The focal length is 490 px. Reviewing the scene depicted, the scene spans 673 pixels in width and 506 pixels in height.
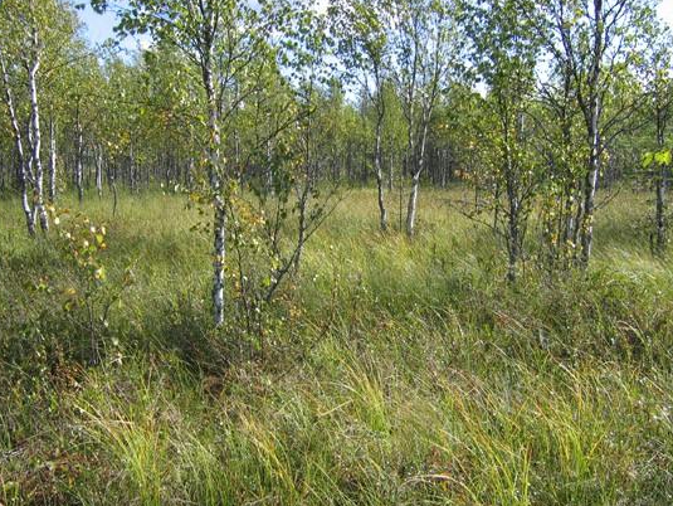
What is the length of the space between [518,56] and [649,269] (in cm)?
313

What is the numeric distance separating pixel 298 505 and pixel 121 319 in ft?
11.6

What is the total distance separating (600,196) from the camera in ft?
72.0

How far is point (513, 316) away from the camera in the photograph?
4542mm

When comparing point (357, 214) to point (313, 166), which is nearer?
point (313, 166)

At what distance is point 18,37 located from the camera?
1036cm

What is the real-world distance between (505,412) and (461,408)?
27 centimetres

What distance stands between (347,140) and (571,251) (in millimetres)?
31028

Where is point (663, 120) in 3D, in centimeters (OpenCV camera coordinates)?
(600, -243, 882)

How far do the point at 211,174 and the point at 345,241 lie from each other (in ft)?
16.4

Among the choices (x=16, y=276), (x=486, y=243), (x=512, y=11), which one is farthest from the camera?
(x=486, y=243)

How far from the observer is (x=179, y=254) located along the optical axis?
27.6 feet

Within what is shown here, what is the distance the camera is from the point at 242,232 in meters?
3.95

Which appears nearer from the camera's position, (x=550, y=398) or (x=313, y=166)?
(x=550, y=398)

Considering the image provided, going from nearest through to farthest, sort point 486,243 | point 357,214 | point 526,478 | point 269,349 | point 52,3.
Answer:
point 526,478
point 269,349
point 486,243
point 52,3
point 357,214

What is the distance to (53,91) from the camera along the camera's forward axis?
1362cm

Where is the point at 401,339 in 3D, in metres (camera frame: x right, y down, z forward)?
(0.58, 0.76, 4.29)

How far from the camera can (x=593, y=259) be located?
7.03m

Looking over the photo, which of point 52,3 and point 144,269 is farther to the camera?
point 52,3

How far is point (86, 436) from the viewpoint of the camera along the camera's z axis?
10.1ft

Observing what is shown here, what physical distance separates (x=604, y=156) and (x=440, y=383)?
4465 mm

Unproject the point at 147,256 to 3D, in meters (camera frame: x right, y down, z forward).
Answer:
(-3.38, 0.06, 8.81)

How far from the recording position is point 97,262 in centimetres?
396
